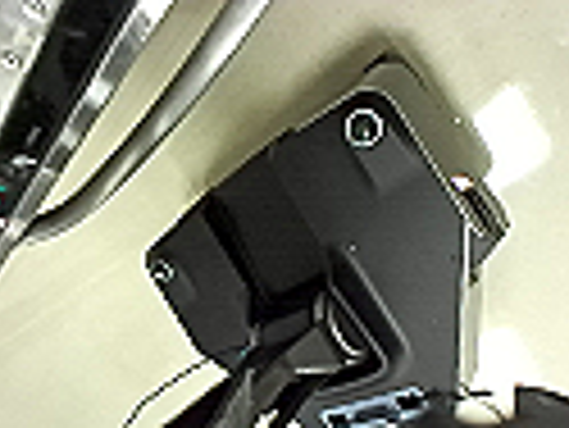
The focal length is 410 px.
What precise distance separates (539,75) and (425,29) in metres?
0.218

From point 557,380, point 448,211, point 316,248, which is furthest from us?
point 557,380

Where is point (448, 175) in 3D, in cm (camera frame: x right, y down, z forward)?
(23.0, -5.4, 56.2)

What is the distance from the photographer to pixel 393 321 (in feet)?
2.117

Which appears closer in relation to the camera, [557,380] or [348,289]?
[348,289]

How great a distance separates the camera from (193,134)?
1059 mm

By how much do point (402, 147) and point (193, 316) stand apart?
0.576m

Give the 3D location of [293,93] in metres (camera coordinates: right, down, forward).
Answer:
(0.021, -0.263, 0.897)

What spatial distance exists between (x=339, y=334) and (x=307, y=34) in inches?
23.26

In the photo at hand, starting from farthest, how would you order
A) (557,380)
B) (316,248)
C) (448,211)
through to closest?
(557,380)
(316,248)
(448,211)

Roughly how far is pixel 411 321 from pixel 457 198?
0.209m

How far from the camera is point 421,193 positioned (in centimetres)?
56.8

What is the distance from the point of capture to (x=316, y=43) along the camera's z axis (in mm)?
834

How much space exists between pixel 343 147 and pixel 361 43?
1.028ft

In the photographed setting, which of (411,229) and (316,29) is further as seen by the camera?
(316,29)

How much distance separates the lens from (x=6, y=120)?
0.322m

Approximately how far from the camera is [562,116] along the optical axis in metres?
0.702

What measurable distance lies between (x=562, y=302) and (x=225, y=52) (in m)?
0.859

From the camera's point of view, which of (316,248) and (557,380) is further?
(557,380)

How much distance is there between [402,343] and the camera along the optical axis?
2.126 feet

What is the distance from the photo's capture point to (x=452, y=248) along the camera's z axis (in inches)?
22.37

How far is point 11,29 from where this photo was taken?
27.3cm

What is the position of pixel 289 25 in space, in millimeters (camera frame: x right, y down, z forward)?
(11, -388, 844)
